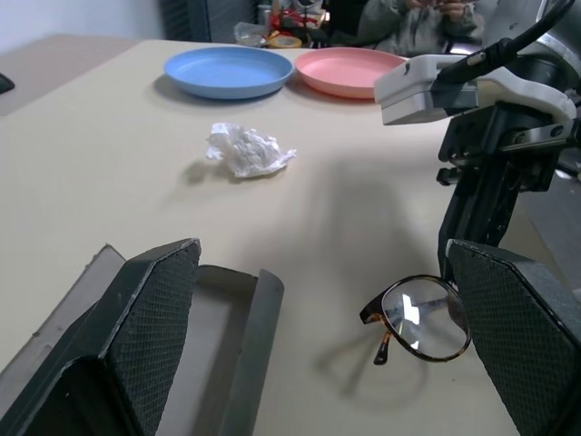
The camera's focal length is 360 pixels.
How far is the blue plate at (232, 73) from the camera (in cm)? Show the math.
Real span: about 18.4 cm
Opposite edges: (165, 73), (291, 73)
Span in the image = 291 - 165 = 126 px
Distance from the camera = focal length * real span / span in the image = 360 * 18.4 / 126 = 52.6 cm
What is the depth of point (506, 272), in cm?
7.6
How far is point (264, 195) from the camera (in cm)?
33.2
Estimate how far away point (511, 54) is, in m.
0.16
